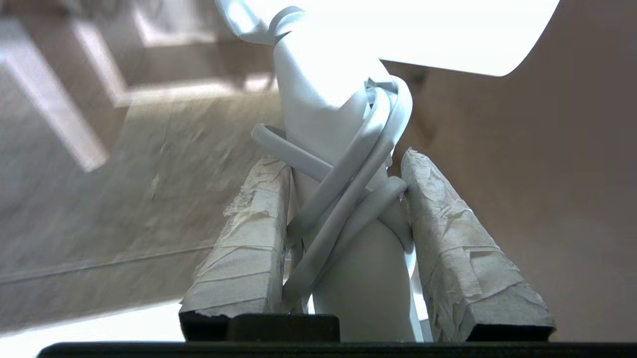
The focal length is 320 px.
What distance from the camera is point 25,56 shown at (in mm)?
250

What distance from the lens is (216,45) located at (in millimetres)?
404

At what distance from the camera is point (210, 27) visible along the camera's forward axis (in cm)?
42.2

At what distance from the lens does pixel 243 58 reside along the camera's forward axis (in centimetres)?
38.1

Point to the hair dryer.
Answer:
[323,99]
